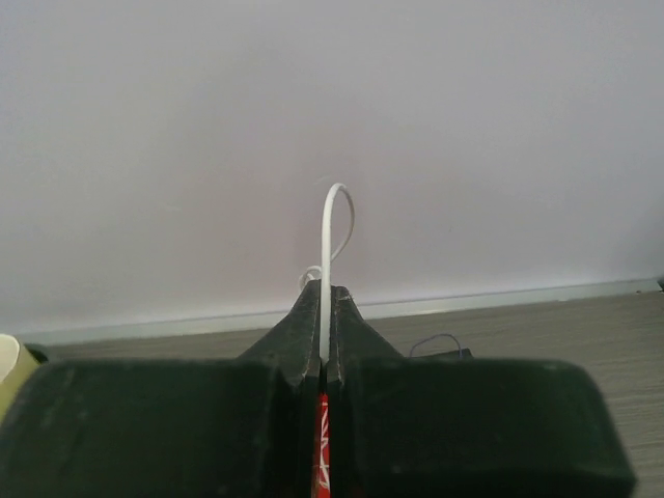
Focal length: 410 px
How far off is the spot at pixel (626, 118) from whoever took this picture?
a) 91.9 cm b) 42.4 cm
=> b
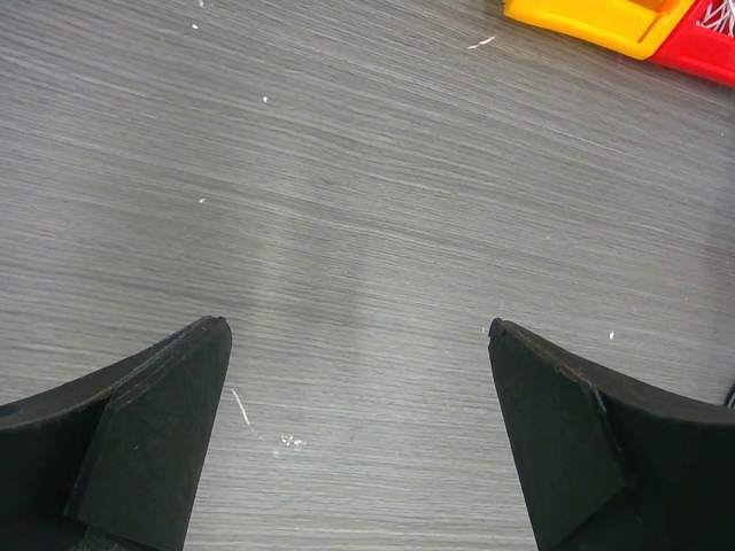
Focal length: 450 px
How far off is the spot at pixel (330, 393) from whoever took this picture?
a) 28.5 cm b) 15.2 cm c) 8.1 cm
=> a
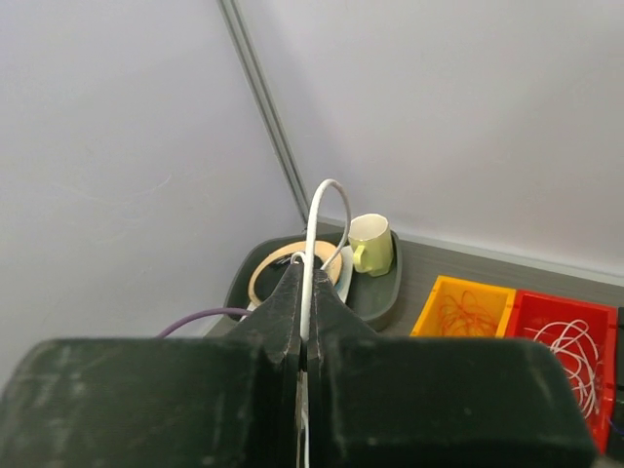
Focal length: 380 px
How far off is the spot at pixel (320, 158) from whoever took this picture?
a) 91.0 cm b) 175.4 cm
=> a
